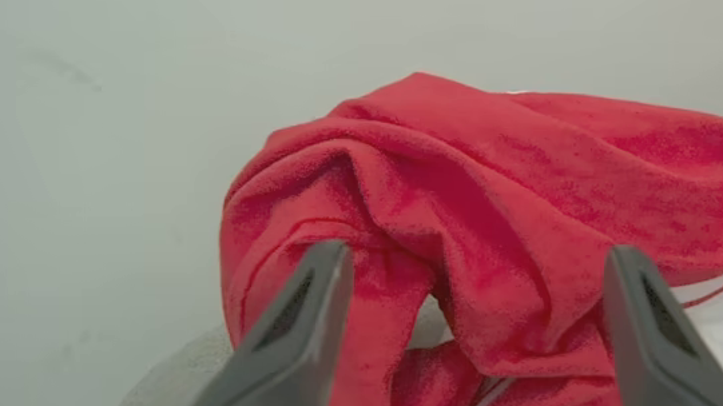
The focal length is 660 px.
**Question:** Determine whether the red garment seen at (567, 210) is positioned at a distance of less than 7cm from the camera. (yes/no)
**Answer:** no

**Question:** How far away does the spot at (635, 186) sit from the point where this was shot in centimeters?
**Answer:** About 15.8cm.

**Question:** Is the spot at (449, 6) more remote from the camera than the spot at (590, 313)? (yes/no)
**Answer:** yes

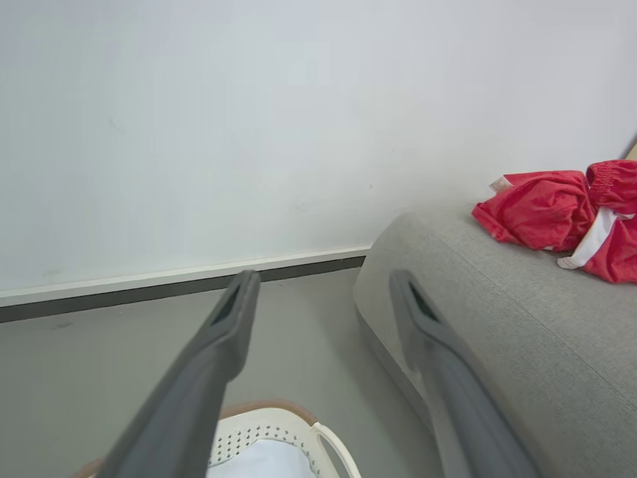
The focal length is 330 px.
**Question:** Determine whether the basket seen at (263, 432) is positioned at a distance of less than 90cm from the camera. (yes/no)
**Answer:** yes

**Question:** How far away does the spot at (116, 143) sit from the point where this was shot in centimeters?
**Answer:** About 50.7cm.

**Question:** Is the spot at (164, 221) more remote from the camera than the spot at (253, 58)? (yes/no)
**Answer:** yes

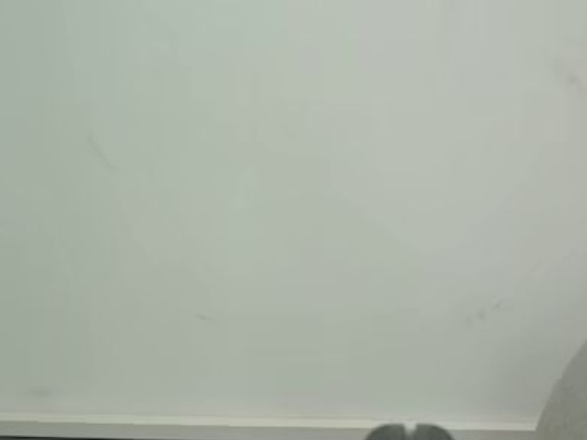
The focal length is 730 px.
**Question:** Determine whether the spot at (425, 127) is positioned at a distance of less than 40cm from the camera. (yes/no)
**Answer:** no

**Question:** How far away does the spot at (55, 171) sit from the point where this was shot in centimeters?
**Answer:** About 75.8cm.

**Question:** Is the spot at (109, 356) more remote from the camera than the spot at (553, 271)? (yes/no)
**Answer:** yes

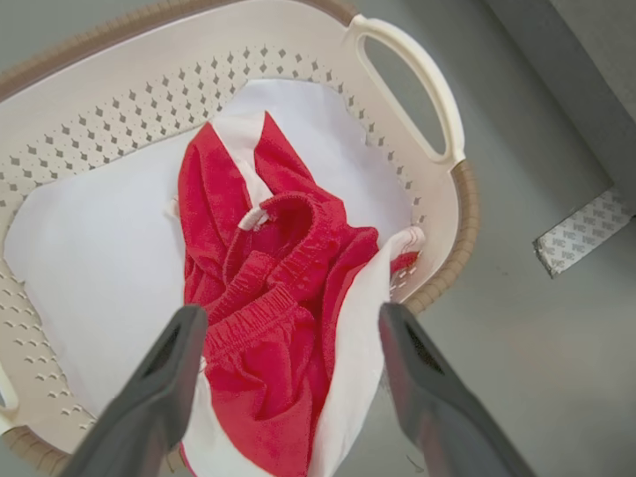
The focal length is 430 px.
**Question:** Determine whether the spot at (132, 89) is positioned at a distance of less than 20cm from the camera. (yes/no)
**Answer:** no

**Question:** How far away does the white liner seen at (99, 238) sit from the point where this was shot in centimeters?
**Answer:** About 31.8cm.

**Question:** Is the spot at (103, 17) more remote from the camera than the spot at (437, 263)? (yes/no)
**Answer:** yes

